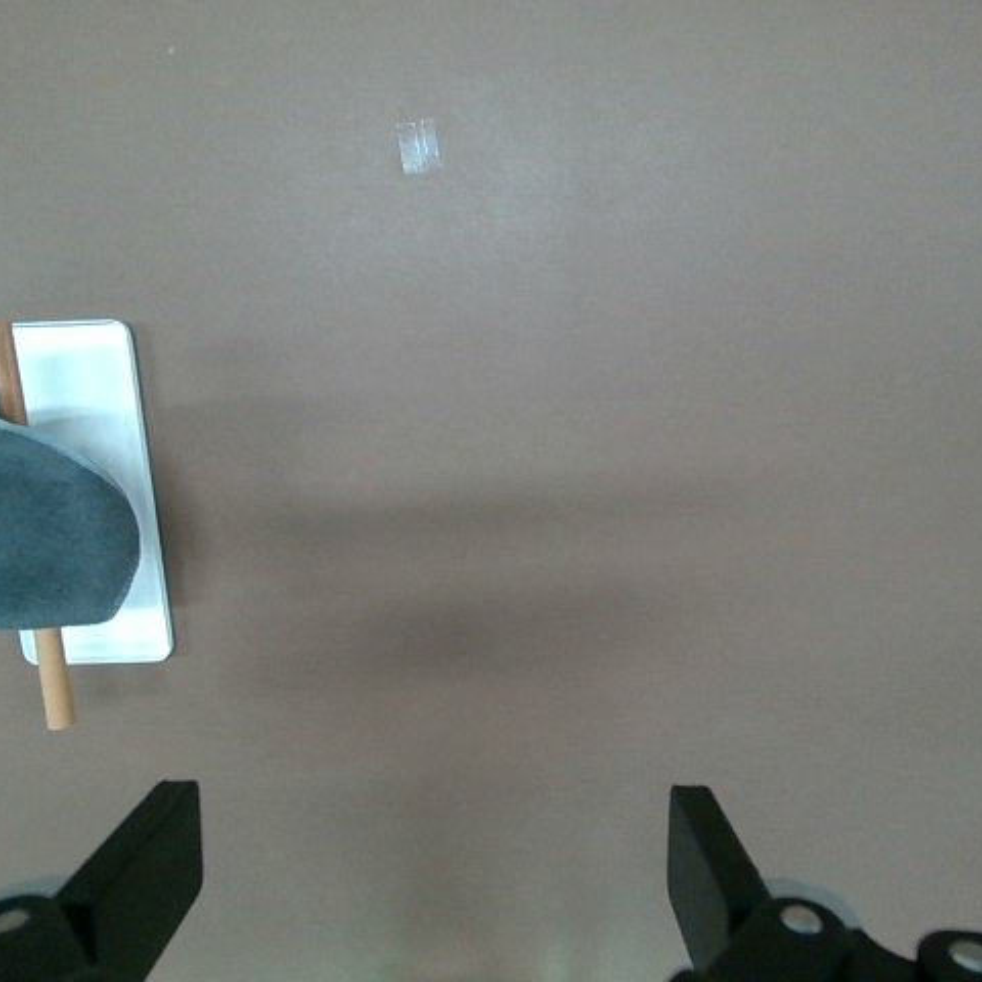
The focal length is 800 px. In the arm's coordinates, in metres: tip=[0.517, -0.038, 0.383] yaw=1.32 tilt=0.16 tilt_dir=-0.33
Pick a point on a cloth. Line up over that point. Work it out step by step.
Cloth: pixel (3, 514)
Where the gripper would land: (480, 448)
Offset right in the picture ~ -0.261 m
Offset up in the picture ~ -0.008 m
Picture right, in the arm's axes = (cos(yaw), sin(yaw)) = (cos(1.32), sin(1.32)) = (0.248, 0.969)
Picture up, in the arm's axes = (-sin(yaw), cos(yaw)) = (-0.969, 0.248)
Move = offset right * picture right + offset up * picture up = -0.261 * (0.248, 0.969) + (-0.008) * (-0.969, 0.248) = (-0.057, -0.255) m
Target = tip + move = (0.517, -0.038) + (-0.057, -0.255) = (0.460, -0.293) m
Distance to move = sqrt((-0.057)**2 + (-0.255)**2) = 0.261 m
Lined up to begin with (within 0.02 m)? 0.261 >= 0.02, so no
